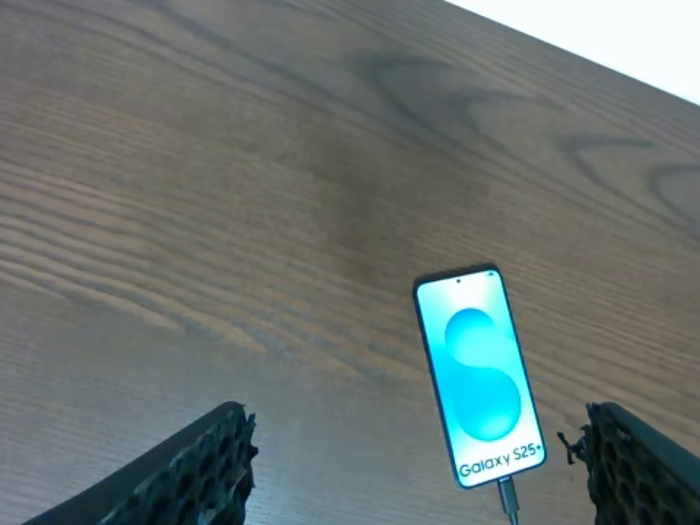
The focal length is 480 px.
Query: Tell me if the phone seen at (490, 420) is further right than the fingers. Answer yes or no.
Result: yes
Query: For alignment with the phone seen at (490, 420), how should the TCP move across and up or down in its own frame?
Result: 57 millimeters right, 193 millimeters down
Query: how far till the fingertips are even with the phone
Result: 200 millimeters
